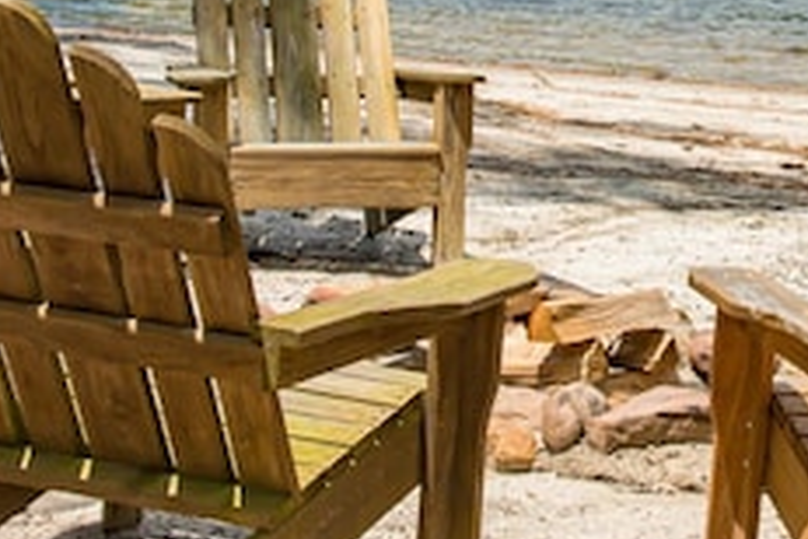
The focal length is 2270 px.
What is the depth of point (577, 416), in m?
5.59
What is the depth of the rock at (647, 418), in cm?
557.4
